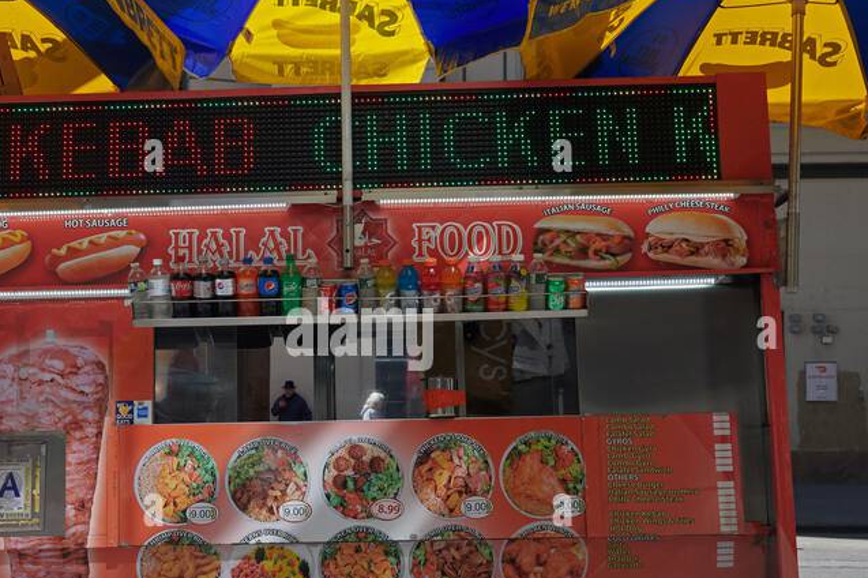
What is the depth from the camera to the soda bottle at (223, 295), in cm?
431.2
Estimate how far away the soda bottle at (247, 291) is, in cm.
432.0
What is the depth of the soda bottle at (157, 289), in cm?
435.5
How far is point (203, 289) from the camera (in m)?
4.34
